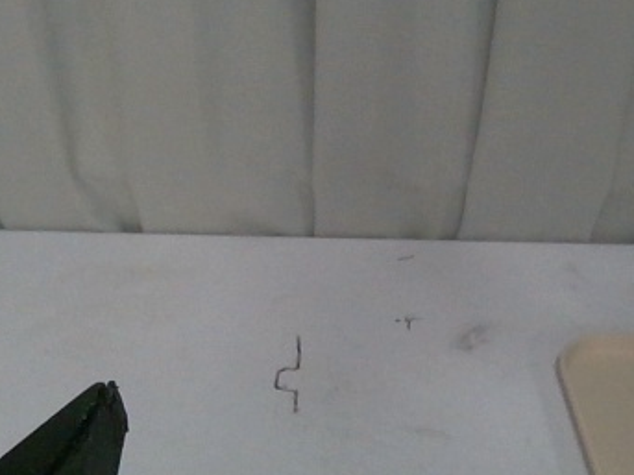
Prompt: What distance separates point (x=224, y=379) from the camera?
Response: I'd estimate 47.7 cm.

Prompt: Report the depth value at point (x=487, y=165).
Response: Estimated at 55.6 cm.

Prompt: please estimate depth for point (x=540, y=457)
Response: It's roughly 41.8 cm from the lens.

Prompt: What distance is point (x=431, y=137) from the camera at?
Response: Close to 54.3 cm.

Prompt: I want to know how far point (x=228, y=346) is from the camera.
Response: That's 50.7 cm.

